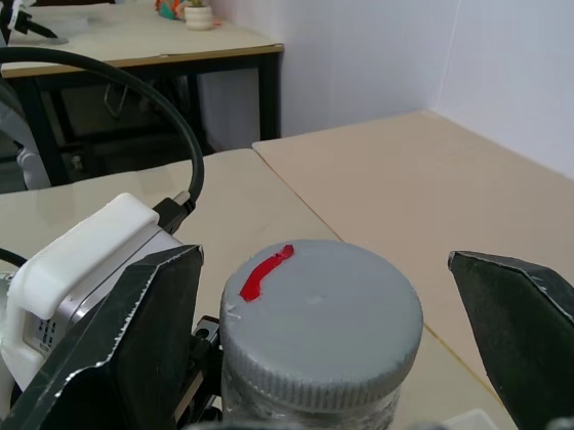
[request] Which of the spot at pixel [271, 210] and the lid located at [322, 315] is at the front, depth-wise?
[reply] It looks like the lid located at [322, 315] is nearer.
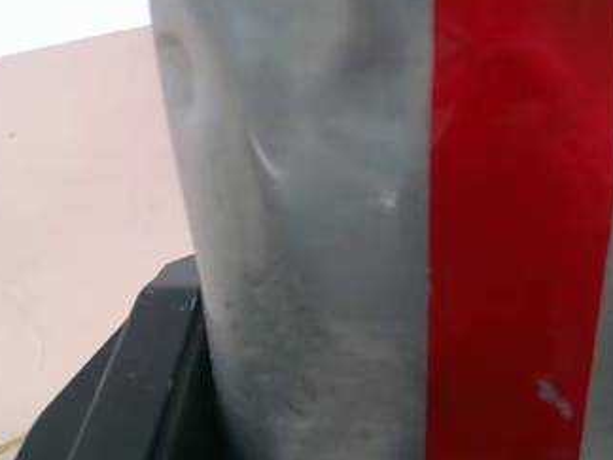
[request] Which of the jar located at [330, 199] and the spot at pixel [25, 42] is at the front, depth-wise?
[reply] It looks like the jar located at [330, 199] is nearer.
